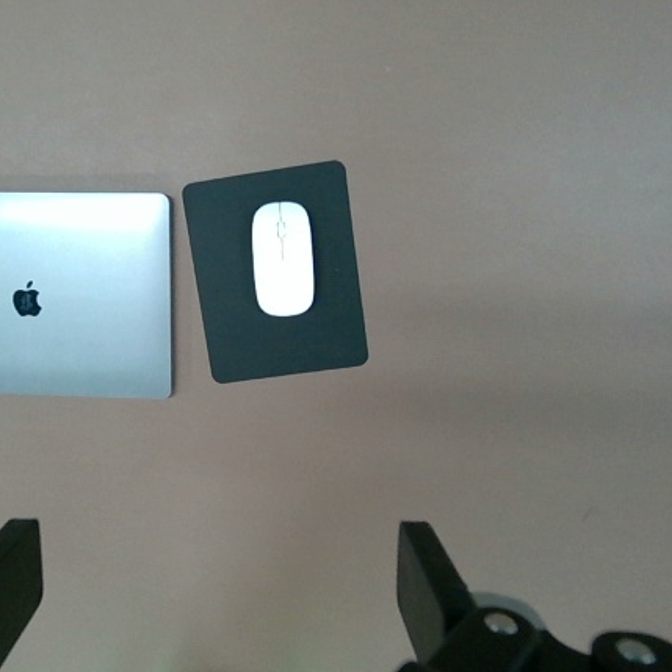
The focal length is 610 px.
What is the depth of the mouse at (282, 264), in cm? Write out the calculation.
Real span ≈ 11.2 cm
Edges: (279, 200), (286, 315)
Apparent span = √((286 − 279)² + (315 − 200)²) = 115 px
Distance = focal length × real span ÷ apparent span = 610 × 11.2 ÷ 115 = 59.4 cm
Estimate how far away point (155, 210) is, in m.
0.604
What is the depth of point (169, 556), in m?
0.677
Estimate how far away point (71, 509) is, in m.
0.673
